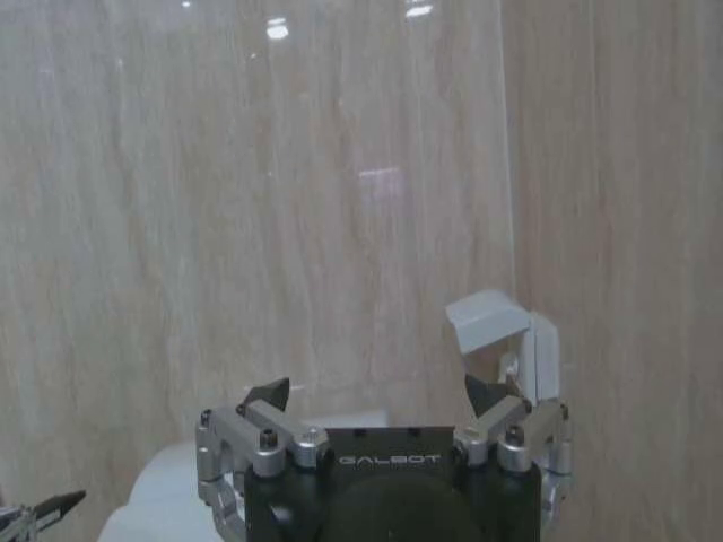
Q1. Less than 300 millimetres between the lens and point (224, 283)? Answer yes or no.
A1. No.

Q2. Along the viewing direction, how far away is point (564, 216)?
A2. 509 millimetres, roughly.

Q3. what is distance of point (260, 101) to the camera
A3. That's 655 millimetres.

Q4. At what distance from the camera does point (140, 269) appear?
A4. Close to 683 millimetres.

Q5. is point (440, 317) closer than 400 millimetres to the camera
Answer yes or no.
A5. No.

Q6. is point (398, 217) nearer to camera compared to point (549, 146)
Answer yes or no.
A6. No.

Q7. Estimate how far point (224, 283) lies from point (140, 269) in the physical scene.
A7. The distance is about 157 millimetres.

